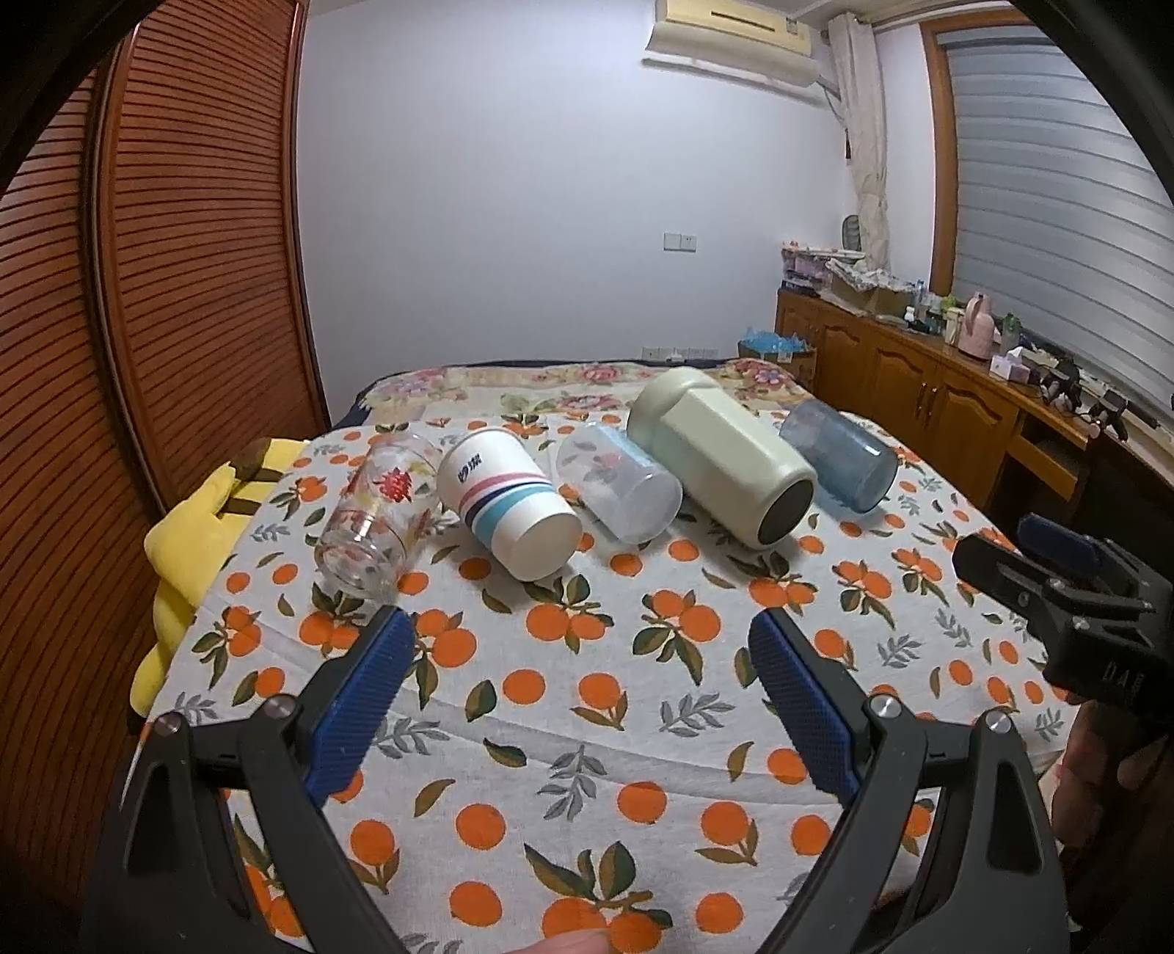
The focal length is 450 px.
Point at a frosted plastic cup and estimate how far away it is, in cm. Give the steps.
Pixel: (621, 483)
Edge pixels: (590, 511), (643, 452)
Apparent size = sqrt((643 - 590)^2 + (511 - 452)^2) = 79 px
Real size ≈ 5.2 cm
Distance = focal length * real size / apparent size = 450 * 5.2 / 79 = 29.6 cm
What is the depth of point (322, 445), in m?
0.410
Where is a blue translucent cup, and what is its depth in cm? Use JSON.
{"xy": [841, 456], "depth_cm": 32.2}
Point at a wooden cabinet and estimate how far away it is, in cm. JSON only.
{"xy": [916, 382], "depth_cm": 125.7}
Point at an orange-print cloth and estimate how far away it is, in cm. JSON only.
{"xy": [587, 734], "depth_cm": 18.1}
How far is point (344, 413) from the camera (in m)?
2.170
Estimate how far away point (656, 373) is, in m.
1.406
